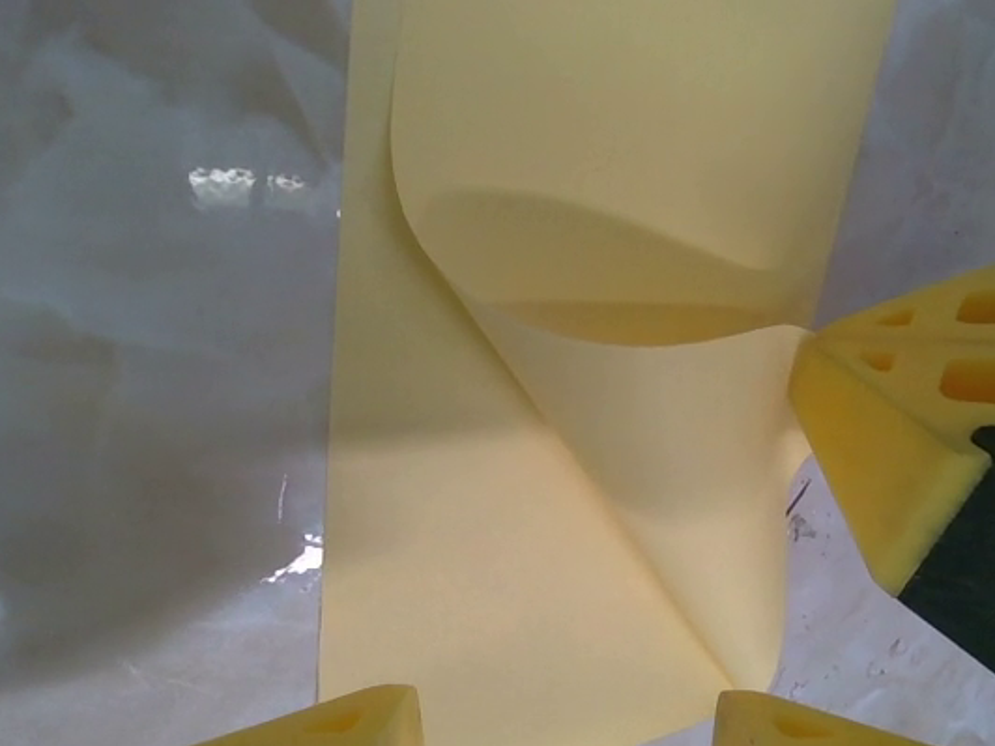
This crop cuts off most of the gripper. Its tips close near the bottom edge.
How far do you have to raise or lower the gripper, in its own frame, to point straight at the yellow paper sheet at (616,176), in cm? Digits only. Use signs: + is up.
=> 6.1
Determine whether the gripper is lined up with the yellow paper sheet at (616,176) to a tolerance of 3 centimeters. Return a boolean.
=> False
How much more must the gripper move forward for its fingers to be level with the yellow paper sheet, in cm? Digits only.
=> 5.2
